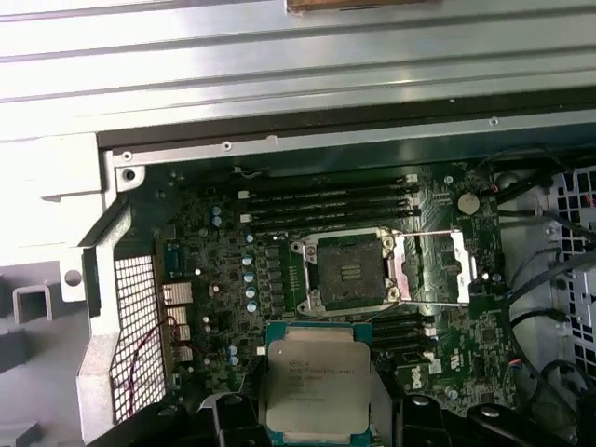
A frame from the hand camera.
The surface at <280, 265> sits 0.333 meters from the camera.
Of the two, the surface at <123, 185> and the surface at <291, 170>, the farther is the surface at <291, 170>.
The depth of the surface at <505, 277> exceeds that of the surface at <509, 114> by 0.164 meters.
Measured point to point, the surface at <114, 93> and the surface at <509, 114> are 0.335 meters apart.
From the viewpoint of this photo, the surface at <163, 91> is 0.352 meters away.
The picture puts the surface at <114, 93> at a depth of 0.350 meters.
The 3D distance between the surface at <163, 91> and the surface at <291, 170> comes to 0.148 meters.
Going straight from the surface at <280, 265> to the surface at <505, 277> covers 0.216 meters.
